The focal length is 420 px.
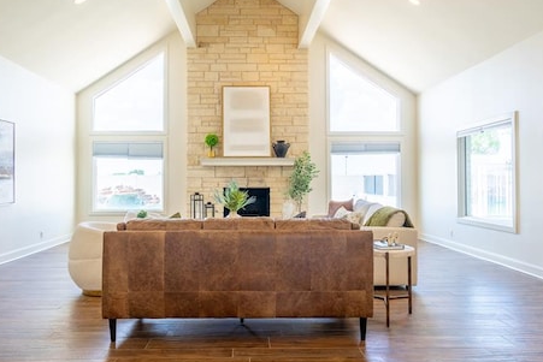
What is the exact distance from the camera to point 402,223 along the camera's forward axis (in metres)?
4.74

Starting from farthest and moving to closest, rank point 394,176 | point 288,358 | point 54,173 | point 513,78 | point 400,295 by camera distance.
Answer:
point 394,176 → point 54,173 → point 513,78 → point 400,295 → point 288,358

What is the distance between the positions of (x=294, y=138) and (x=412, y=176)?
8.34ft

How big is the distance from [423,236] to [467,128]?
2.46 meters

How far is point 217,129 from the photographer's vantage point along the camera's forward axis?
8.22 metres

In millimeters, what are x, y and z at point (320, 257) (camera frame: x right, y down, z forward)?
(343, 541, 2943)

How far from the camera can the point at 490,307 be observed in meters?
3.80

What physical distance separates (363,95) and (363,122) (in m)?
0.54

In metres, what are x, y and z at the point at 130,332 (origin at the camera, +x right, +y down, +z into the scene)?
(-1.07, 1.15, 3.10)

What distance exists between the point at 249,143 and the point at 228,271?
5414 mm

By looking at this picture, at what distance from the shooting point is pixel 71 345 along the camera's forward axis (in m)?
2.81

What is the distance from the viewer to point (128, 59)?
836cm

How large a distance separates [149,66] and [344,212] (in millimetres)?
5304

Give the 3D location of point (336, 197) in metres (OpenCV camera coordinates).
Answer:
(1.31, 0.35, 8.62)

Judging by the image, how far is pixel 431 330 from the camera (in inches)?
126

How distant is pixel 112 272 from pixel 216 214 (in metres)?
5.41

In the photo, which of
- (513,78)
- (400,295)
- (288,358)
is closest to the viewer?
(288,358)

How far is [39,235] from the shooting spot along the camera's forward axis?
264 inches

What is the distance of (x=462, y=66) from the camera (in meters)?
6.79

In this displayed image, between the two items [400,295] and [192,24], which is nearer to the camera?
[400,295]

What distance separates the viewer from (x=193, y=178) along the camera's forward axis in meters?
8.13

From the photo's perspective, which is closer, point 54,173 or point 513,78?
point 513,78

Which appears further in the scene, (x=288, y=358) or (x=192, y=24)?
(x=192, y=24)
